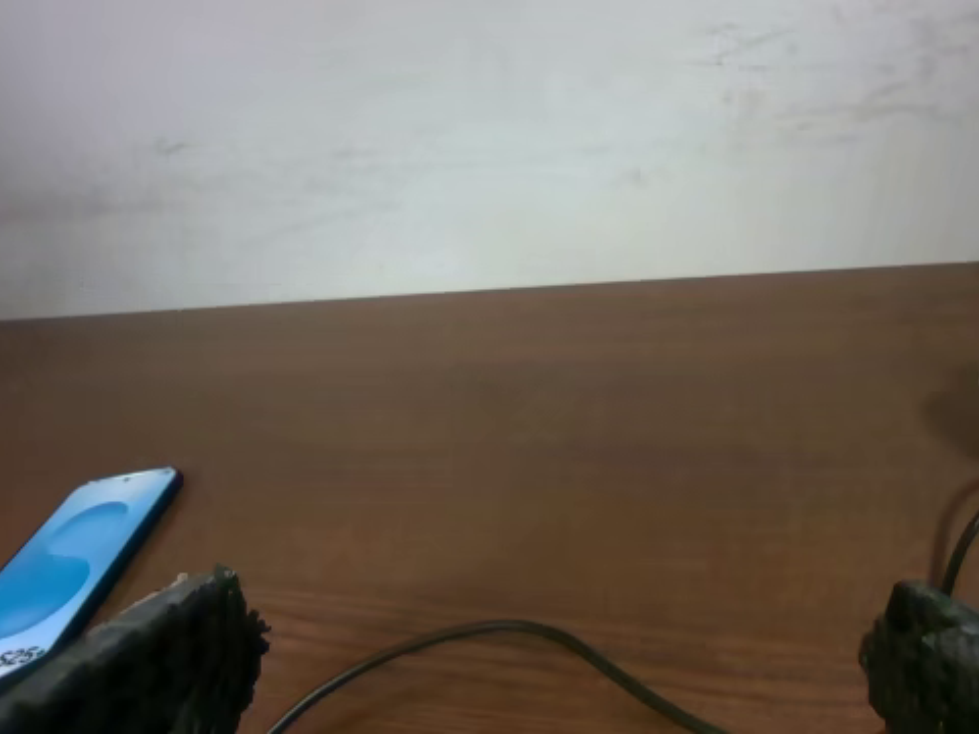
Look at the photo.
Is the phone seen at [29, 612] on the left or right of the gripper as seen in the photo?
left
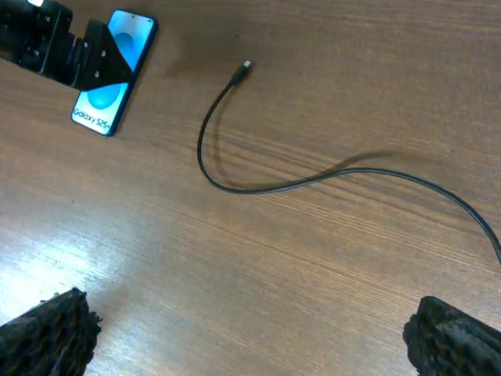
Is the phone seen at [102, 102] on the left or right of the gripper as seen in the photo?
left
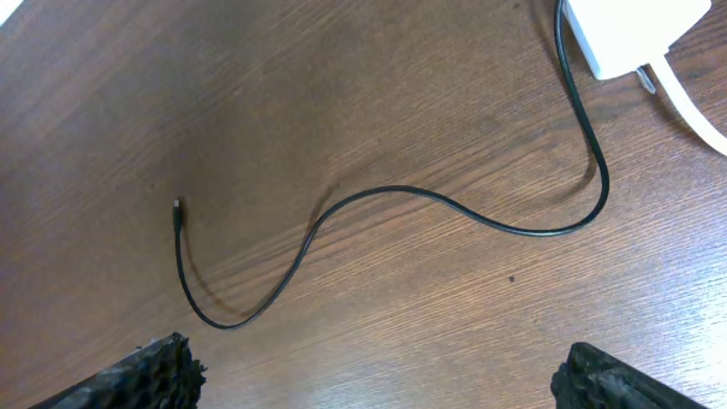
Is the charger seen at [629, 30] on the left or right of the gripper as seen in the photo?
right
